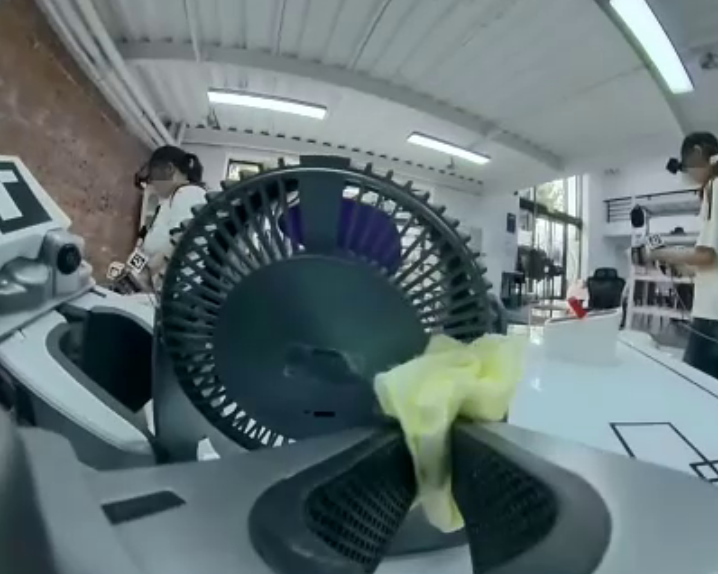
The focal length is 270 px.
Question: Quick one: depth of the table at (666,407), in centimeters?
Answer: About 16.0cm

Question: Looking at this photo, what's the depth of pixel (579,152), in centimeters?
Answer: About 272.3cm

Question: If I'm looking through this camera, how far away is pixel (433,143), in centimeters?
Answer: About 287.6cm

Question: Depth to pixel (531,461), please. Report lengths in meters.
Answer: About 0.063m

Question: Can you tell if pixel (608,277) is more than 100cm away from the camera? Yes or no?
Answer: Yes

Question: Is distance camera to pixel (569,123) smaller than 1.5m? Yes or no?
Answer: No

